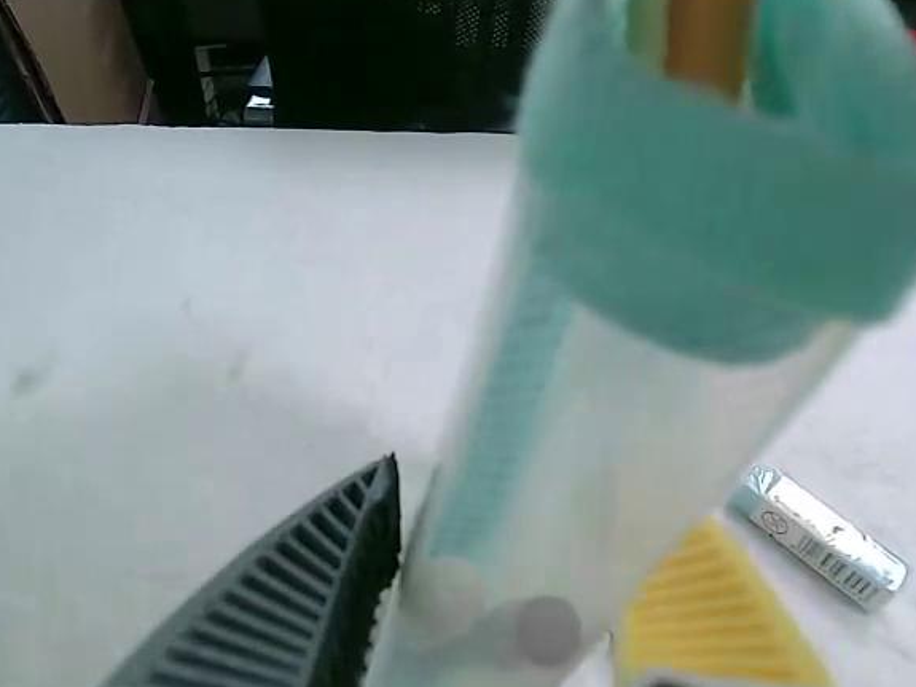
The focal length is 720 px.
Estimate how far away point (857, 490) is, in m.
0.288
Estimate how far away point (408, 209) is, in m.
0.401
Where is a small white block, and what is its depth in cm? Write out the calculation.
Pixel: (818, 539)
Opposite edges: (801, 562), (836, 514)
Apparent size = √((836 - 801)² + (562 - 514)²) = 59 px
True size ≈ 2.2 cm
Depth = focal length × true size / apparent size = 720 × 2.2 / 59 = 26.8 cm
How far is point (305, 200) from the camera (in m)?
0.399
